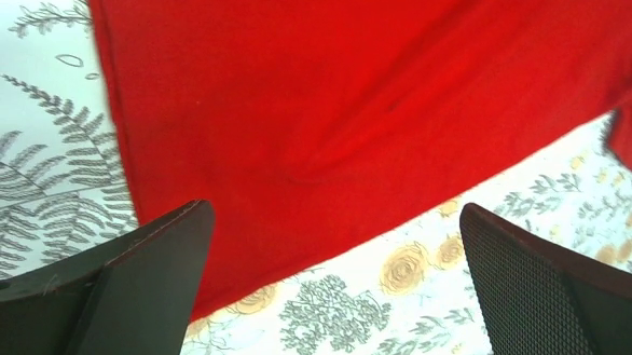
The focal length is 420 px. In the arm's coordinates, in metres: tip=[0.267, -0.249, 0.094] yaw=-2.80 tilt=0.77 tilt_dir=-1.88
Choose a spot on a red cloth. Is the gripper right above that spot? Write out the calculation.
Red cloth: pixel (325, 66)
Where the gripper would land: (257, 160)
Error right in the image ~ 0.036 m
Error up in the image ~ 0.045 m
Image right, in the arm's axes = (cos(yaw), sin(yaw)) = (cos(-2.80), sin(-2.80)) = (-0.942, -0.335)
Image up, in the arm's axes = (-sin(yaw), cos(yaw)) = (0.335, -0.942)
Move = error right * image right + error up * image up = 0.036 * (-0.942, -0.335) + 0.045 * (0.335, -0.942) = (-0.019, -0.054) m
Target = tip + move = (0.267, -0.249) + (-0.019, -0.054) = (0.248, -0.303) m
Distance to move = sqrt((-0.019)**2 + (-0.054)**2) = 0.057 m
Lined up (within 0.02 m)? 0.057 >= 0.02, so no
